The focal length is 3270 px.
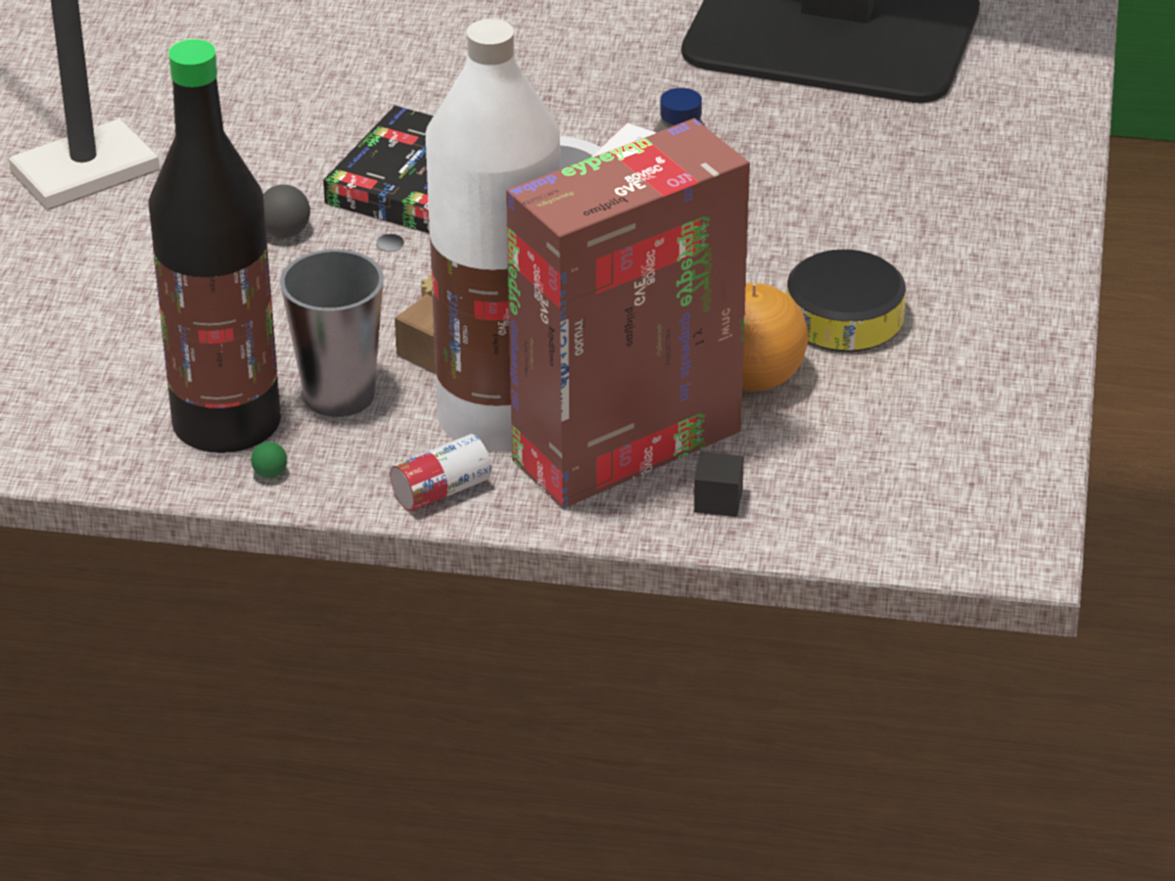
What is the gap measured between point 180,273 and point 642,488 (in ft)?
1.126

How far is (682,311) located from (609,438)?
100 millimetres

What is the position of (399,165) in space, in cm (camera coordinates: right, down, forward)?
(-14.2, -20.8, 247.6)

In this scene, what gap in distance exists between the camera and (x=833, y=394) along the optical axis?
229.6 cm

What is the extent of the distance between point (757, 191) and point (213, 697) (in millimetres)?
928

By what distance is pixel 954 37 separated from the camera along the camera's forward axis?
263.9 cm

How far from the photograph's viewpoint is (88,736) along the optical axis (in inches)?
122.22

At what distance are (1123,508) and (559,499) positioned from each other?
1294mm

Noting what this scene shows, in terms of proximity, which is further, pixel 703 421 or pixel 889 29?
pixel 889 29

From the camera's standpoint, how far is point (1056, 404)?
90.02 inches

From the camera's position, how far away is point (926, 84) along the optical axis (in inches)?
101.79

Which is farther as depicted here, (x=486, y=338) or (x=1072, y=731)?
(x=1072, y=731)

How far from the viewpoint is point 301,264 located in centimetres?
225.4

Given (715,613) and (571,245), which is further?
(715,613)

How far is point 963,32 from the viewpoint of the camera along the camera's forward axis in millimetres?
2645

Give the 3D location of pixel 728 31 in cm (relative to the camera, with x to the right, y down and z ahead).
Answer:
(11.5, -33.1, 264.7)

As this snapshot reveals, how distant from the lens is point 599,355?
213.8 cm
